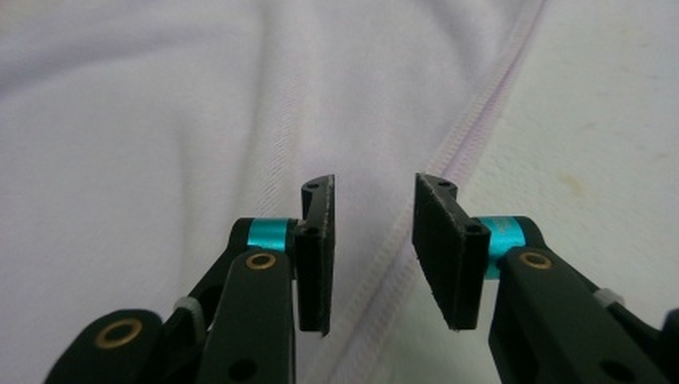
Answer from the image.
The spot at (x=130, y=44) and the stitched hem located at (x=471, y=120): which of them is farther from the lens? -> the spot at (x=130, y=44)
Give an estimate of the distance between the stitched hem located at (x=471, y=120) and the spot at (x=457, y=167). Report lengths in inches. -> 1.1 in
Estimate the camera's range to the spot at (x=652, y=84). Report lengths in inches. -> 6.1 in
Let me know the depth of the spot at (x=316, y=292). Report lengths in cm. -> 7.6 cm
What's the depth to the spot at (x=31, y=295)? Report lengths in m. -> 0.143 m
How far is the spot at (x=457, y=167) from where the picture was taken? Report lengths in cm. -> 14.6 cm
